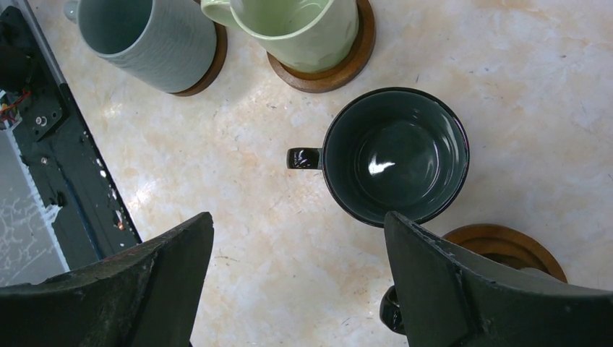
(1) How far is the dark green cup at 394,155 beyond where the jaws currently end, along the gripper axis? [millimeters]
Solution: Counting only the direction the gripper points, the dark green cup at 394,155 is ahead of the jaw tips by 110 millimeters.
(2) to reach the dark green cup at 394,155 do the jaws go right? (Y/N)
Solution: Y
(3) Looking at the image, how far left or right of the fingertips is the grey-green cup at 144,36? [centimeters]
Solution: The side-to-side move that centers the gripper on the grey-green cup at 144,36 is 13.2 centimeters to the left.
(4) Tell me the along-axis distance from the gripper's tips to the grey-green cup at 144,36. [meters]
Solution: The axial distance from the jaws to the grey-green cup at 144,36 is 0.177 meters.
